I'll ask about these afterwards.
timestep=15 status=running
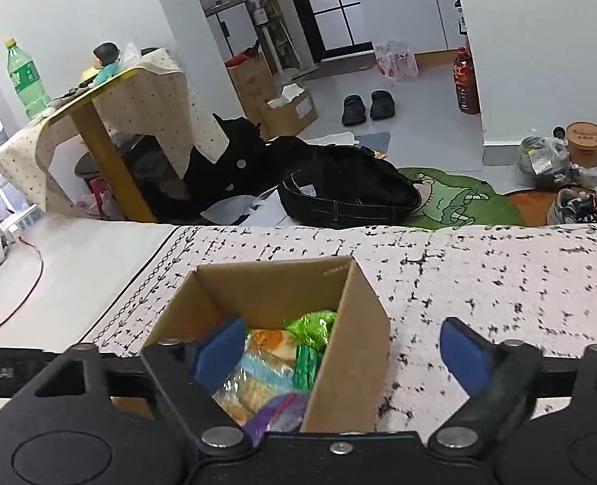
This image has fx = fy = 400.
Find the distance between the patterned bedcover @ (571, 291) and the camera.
26.6 cm

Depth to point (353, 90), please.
223.0 cm

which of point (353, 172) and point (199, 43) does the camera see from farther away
point (199, 43)

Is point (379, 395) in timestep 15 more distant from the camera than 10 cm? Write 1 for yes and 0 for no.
1

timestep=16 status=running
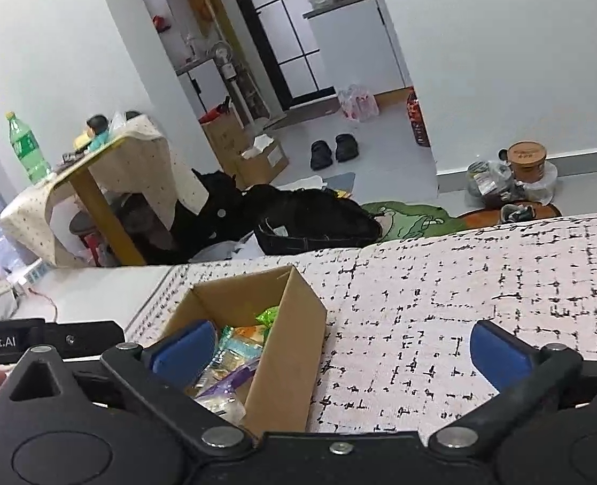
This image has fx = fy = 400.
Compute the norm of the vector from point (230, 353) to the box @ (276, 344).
10.2 cm

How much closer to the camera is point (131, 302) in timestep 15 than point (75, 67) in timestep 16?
111.2 cm

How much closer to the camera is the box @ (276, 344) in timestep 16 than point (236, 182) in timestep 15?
116.0 cm

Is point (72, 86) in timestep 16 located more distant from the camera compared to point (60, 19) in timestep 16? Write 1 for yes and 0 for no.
1

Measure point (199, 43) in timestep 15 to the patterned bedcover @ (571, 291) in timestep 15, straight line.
173.0 cm

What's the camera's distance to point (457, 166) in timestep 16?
136.5 cm

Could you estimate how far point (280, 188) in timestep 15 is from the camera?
112.3 cm

